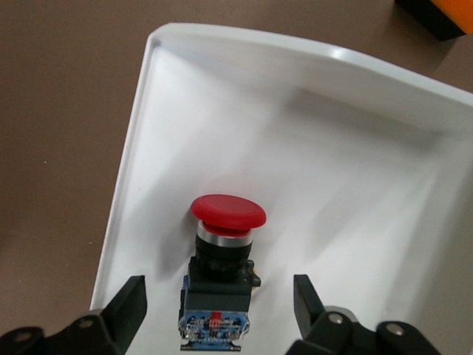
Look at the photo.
sideways alignment to the open white drawer located at (148, 148): left 0.04 m
